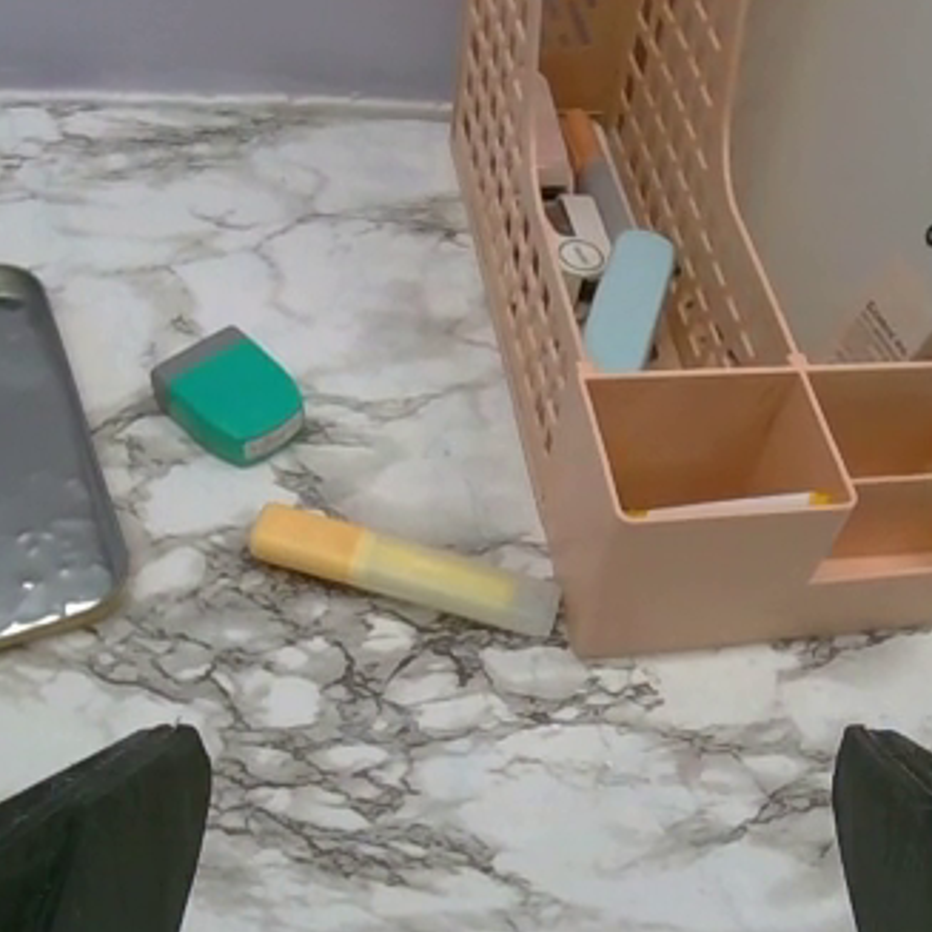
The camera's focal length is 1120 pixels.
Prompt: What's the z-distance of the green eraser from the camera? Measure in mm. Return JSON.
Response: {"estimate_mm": 446}

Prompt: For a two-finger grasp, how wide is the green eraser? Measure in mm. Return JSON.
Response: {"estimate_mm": 56}

